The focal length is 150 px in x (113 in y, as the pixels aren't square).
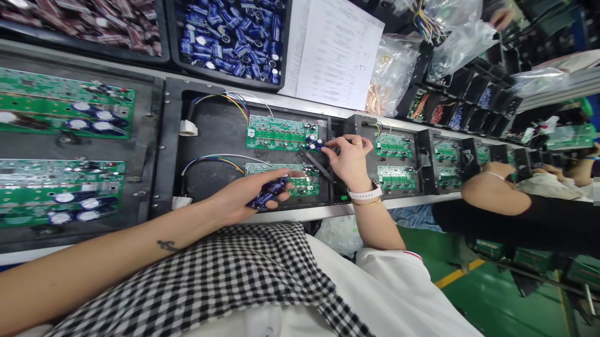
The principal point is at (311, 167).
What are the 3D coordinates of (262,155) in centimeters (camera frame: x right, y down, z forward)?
(-10.2, -3.4, 30.5)

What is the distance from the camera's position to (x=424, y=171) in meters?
0.491

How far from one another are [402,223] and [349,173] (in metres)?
0.689

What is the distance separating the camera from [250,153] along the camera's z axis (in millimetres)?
297

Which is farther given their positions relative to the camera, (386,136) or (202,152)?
(386,136)

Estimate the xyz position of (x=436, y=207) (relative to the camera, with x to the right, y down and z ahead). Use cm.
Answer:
(109.5, 46.8, 128.8)

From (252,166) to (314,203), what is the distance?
0.552 feet

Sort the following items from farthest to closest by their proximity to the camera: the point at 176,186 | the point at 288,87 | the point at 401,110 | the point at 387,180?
the point at 401,110 > the point at 387,180 > the point at 288,87 > the point at 176,186

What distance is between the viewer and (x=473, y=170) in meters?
0.613

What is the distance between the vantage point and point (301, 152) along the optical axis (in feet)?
1.095

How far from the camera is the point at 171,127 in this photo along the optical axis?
218mm

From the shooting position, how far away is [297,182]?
32.8 cm

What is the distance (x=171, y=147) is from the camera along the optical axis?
0.216 metres

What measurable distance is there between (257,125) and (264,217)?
0.260 meters

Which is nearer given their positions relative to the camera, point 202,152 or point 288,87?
point 202,152

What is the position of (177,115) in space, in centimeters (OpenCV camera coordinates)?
(-20.4, -10.5, 22.3)

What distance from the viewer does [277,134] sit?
1.060 ft

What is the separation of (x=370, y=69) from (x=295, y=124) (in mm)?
328

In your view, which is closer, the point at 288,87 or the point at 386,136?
the point at 288,87

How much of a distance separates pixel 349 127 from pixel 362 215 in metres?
0.278

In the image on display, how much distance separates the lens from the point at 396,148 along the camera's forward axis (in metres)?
0.475

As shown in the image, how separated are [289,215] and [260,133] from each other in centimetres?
24.8

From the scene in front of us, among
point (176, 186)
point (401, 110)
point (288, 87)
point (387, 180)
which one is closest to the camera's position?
point (176, 186)
